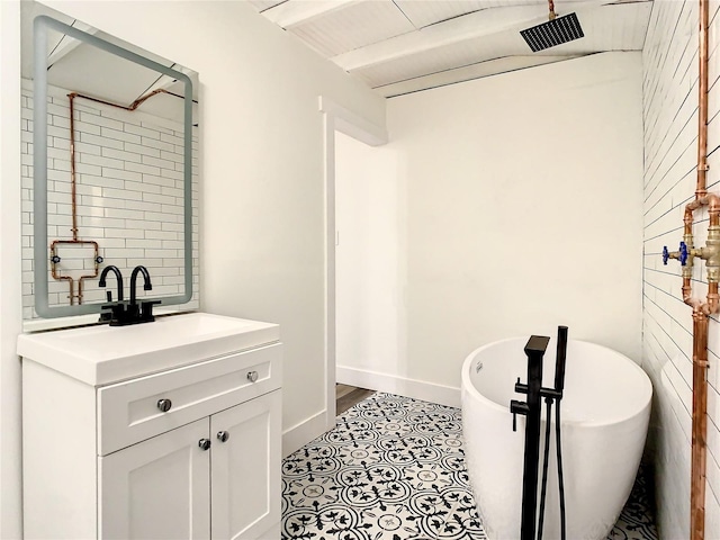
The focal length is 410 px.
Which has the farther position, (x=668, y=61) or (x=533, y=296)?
(x=533, y=296)

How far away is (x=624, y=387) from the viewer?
2166mm

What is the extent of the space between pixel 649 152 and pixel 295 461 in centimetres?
265

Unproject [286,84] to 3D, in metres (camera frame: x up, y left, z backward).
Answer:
(1.08, 0.43, -2.41)

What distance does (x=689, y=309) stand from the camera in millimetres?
1362

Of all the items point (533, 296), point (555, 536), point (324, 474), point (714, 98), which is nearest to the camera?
point (714, 98)

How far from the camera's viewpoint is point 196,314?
6.25ft

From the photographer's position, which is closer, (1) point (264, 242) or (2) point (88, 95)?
(2) point (88, 95)

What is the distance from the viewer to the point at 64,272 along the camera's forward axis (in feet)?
4.88

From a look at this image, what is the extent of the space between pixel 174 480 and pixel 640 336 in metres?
2.67

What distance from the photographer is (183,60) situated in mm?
1879

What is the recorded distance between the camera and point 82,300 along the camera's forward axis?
60.4 inches

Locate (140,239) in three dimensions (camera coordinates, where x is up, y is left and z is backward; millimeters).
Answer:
(129, 916, -1717)

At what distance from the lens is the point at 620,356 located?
7.61 feet

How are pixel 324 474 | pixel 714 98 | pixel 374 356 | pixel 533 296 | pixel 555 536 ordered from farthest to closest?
pixel 374 356
pixel 533 296
pixel 324 474
pixel 555 536
pixel 714 98

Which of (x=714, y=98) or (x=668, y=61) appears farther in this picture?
(x=668, y=61)

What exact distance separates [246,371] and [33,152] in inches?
41.3

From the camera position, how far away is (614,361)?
7.64 feet

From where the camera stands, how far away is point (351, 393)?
11.6 ft

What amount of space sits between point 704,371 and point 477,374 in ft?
4.03

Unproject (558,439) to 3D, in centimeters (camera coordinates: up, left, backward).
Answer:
(-52, -61, -126)

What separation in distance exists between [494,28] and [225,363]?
233 cm

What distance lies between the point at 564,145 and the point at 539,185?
292 millimetres
